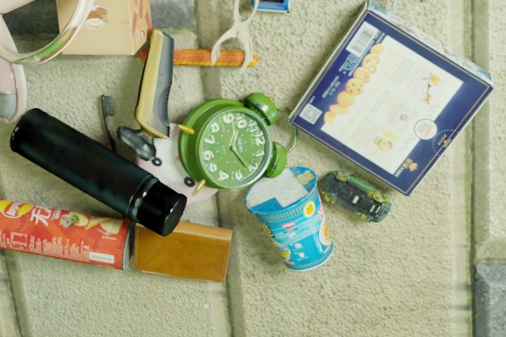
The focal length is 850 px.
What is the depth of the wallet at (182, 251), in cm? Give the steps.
Edge pixels: (134, 241), (229, 256)
Real size parallel to the image plane ≈ 13.2 cm
Apparent size = √((229 − 134)² + (256 − 241)²) = 96 px
Distance = focal length × real size / apparent size = 850 × 13.2 / 96 = 116.9 cm
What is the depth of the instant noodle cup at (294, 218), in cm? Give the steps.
Edge pixels: (278, 174), (316, 267)
Real size parallel to the image plane ≈ 13.0 cm
Apparent size = √((316 − 278)² + (267 − 174)²) = 100 px
Distance = focal length × real size / apparent size = 850 × 13.0 / 100 = 110.5 cm
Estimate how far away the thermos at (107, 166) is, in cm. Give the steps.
Edge pixels: (16, 123), (179, 219)
Real size parallel to the image plane ≈ 24.9 cm
Apparent size = √((179 − 16)² + (219 − 123)²) = 189 px
Distance = focal length × real size / apparent size = 850 × 24.9 / 189 = 112.0 cm
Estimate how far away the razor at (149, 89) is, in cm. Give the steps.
Edge pixels: (171, 36), (137, 157)
Real size parallel to the image plane ≈ 15.8 cm
Apparent size = √((171 − 137)² + (157 − 36)²) = 126 px
Distance = focal length × real size / apparent size = 850 × 15.8 / 126 = 106.6 cm
